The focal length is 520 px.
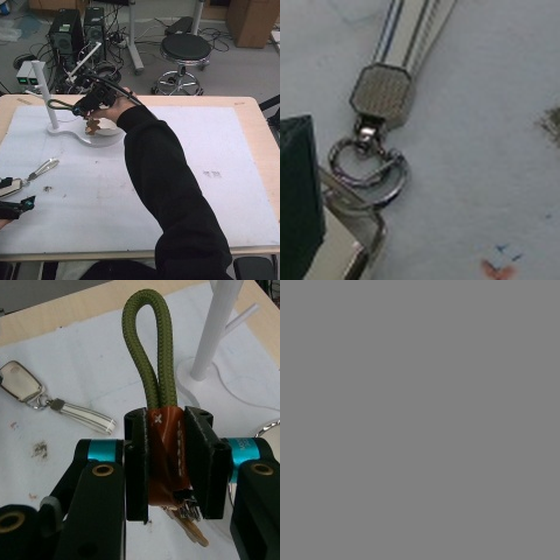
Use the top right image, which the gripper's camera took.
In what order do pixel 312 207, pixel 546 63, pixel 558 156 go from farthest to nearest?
pixel 546 63
pixel 558 156
pixel 312 207

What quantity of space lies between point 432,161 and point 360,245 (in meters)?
0.036

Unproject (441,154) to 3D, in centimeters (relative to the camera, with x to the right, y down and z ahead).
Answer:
(0.7, 0.4, 16.2)

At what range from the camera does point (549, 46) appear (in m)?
0.182

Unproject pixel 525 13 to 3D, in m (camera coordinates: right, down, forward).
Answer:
(0.040, -0.048, 0.192)

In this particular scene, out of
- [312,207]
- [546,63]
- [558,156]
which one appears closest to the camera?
[312,207]

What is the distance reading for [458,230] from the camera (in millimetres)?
148

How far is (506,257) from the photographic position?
143mm

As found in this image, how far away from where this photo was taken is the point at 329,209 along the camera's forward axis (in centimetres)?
14.4

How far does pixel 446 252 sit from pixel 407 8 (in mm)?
82

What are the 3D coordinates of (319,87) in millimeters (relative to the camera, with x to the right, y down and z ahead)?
(-32, -18, 180)

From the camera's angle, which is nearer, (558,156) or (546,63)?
(558,156)

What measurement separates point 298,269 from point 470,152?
0.080 m

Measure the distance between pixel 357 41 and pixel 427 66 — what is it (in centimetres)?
2.7

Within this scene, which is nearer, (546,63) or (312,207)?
(312,207)

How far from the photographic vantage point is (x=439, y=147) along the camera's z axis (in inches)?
6.43

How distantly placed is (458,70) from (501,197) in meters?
0.050

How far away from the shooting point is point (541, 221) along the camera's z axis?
147 mm

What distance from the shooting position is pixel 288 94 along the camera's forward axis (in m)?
0.179

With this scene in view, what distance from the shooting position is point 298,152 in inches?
3.58

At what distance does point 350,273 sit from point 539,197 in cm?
5.7

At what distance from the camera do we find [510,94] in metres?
0.172
